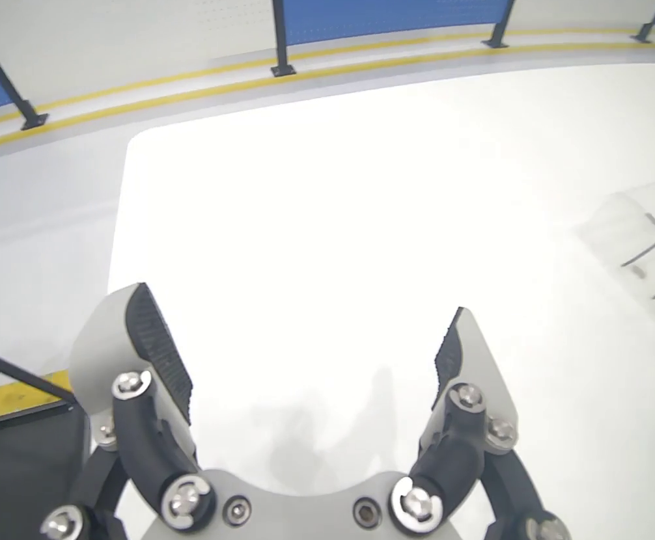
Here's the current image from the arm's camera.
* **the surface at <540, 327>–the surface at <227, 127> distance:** 37.6 cm
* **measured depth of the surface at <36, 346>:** 83.2 cm
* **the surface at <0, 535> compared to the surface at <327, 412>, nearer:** the surface at <327, 412>
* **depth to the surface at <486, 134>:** 37.3 cm
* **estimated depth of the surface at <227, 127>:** 37.7 cm
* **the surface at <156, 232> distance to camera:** 26.0 cm
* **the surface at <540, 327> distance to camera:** 21.9 cm
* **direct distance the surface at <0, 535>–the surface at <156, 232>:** 81.8 cm
